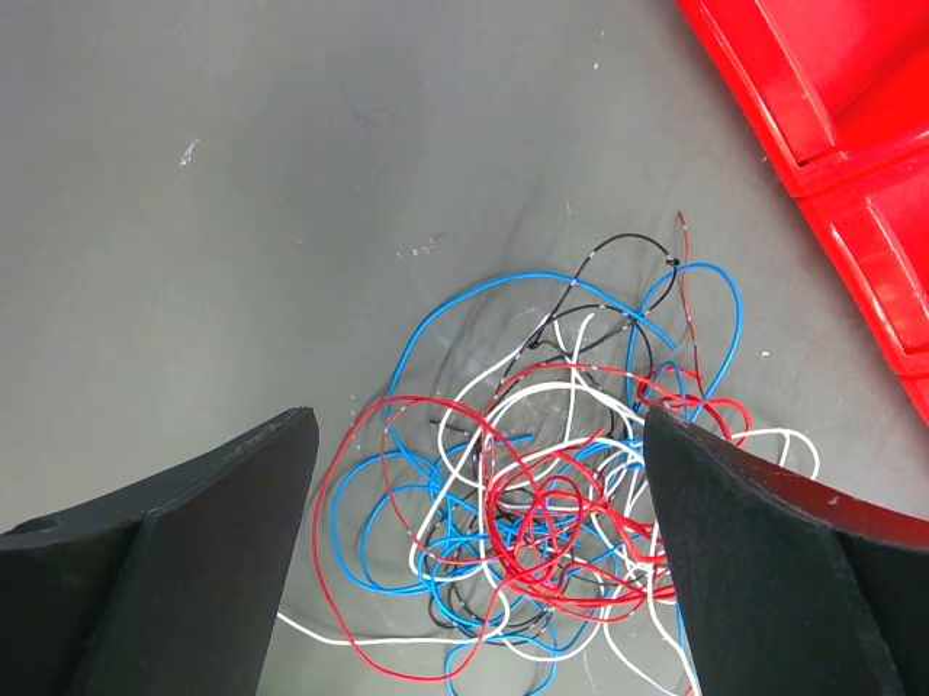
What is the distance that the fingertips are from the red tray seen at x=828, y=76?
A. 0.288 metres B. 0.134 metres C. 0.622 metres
A
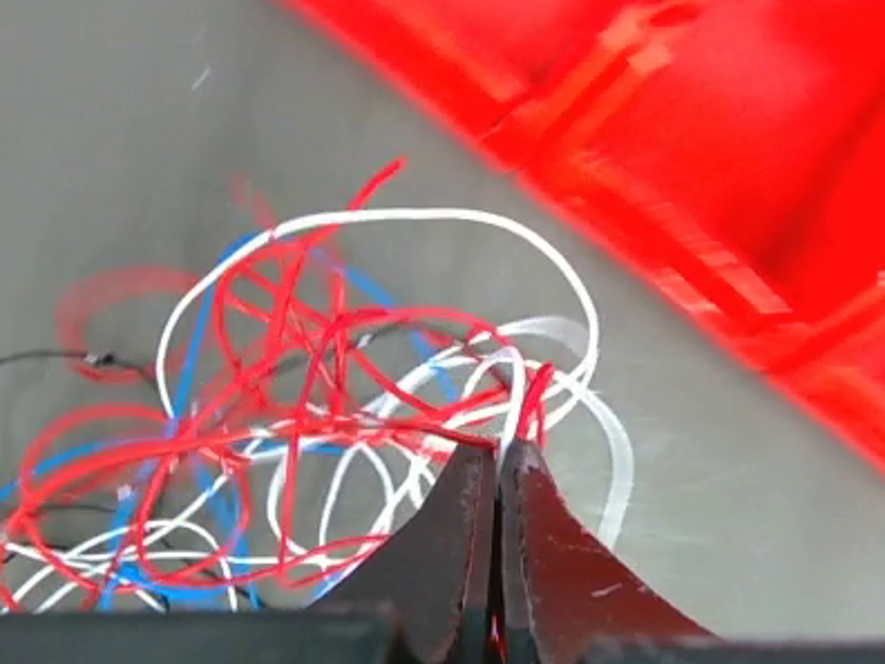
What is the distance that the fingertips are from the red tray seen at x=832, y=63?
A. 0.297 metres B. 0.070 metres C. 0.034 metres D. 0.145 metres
A
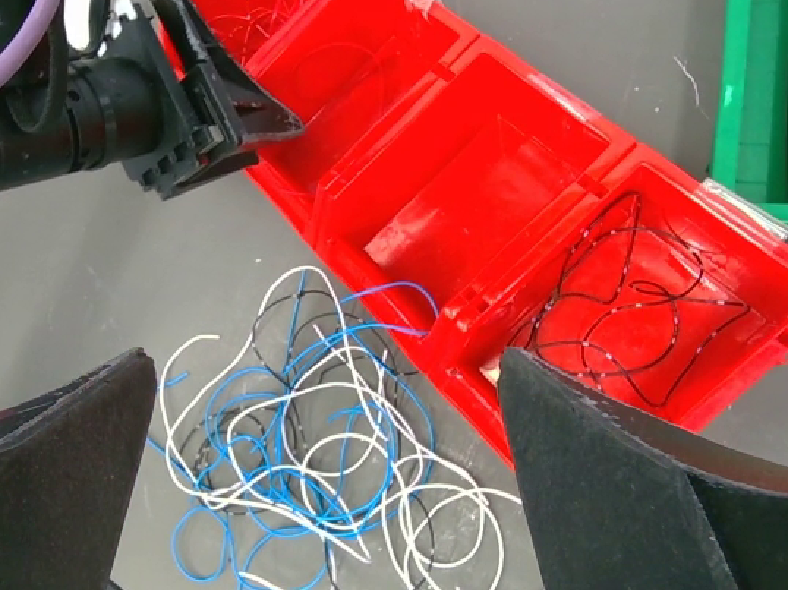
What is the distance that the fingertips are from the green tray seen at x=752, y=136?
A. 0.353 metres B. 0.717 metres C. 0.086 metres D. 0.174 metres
A
